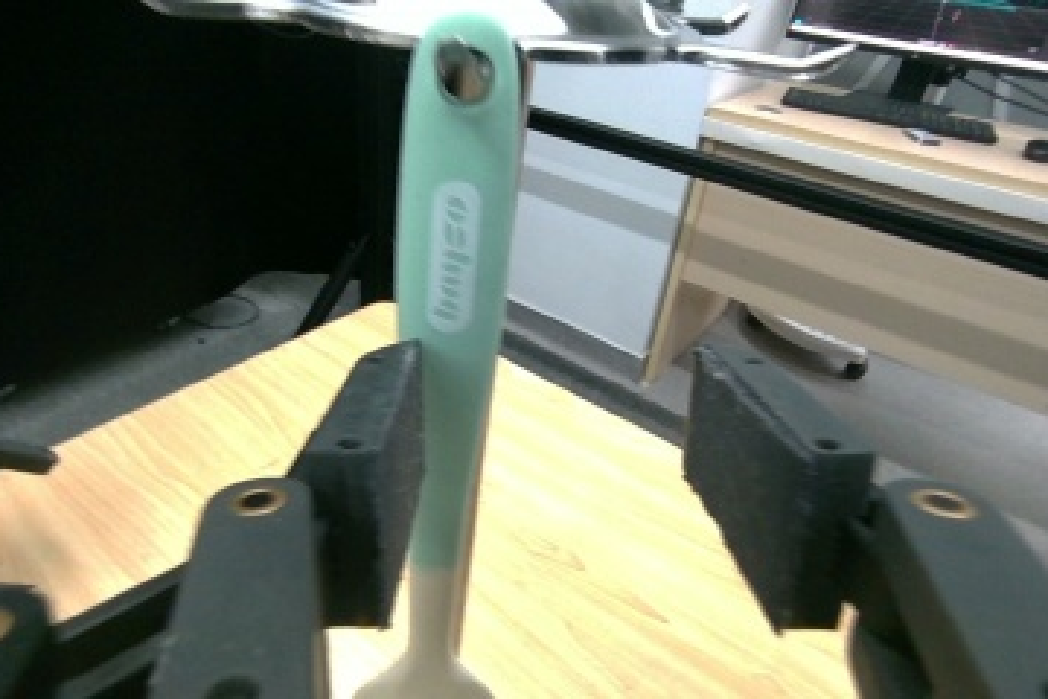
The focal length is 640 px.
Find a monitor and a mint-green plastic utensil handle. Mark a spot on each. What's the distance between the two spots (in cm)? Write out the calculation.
Monitor: at (1023, 36), depth ≈ 129.5 cm
Mint-green plastic utensil handle: at (464, 135), depth ≈ 10.5 cm
Offset in the image plane ≈ 123.8 cm
Depth offset = 129.5 - 10.5 = 119.0 cm
Total distance = sqrt(offset in the image plane^2 + depth offset^2) = sqrt(123.8^2 + 119.0^2) = 171.7 cm
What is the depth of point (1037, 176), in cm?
111.9
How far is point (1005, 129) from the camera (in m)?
1.411
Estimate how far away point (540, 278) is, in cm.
182.6
